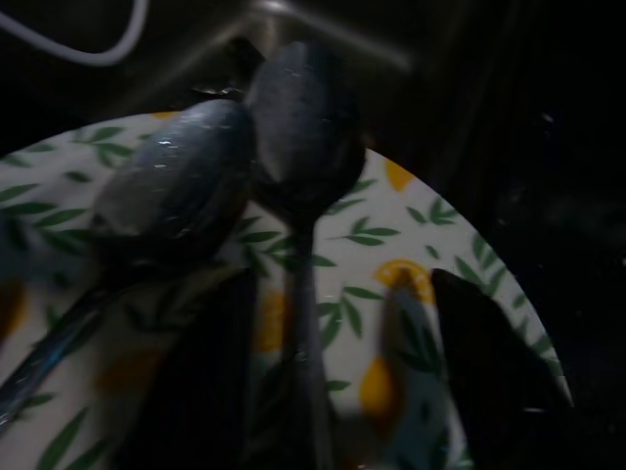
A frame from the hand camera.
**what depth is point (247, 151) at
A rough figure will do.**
That's 0.13 m.

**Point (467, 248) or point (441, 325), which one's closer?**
Should be point (441, 325).

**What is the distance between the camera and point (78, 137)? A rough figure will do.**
0.14 m from the camera.

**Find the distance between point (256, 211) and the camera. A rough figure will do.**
0.14 m from the camera.

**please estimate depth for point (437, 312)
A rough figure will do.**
Looks like 0.11 m.

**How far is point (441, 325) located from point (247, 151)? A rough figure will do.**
That's roughly 0.08 m.

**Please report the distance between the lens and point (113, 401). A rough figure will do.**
Close to 0.10 m.

